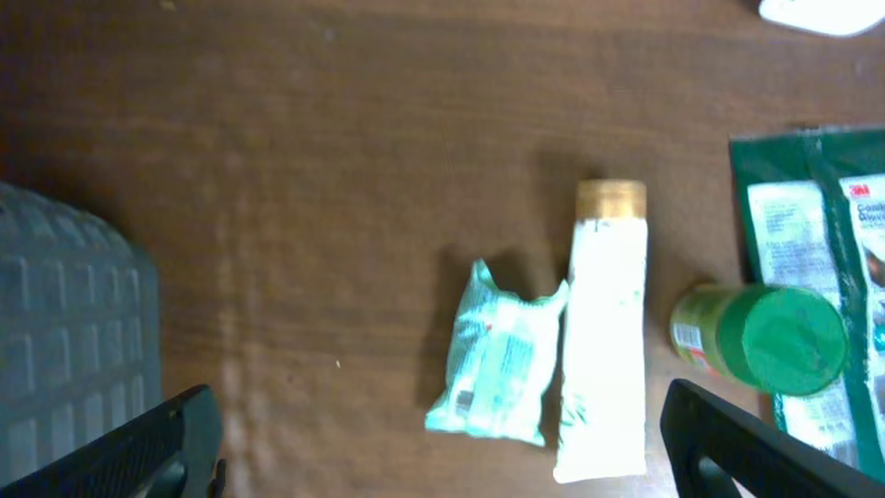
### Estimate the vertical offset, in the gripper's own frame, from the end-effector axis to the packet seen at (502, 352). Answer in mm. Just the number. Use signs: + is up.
-128

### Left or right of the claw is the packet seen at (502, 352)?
right

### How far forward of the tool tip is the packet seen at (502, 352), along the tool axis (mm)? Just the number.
178

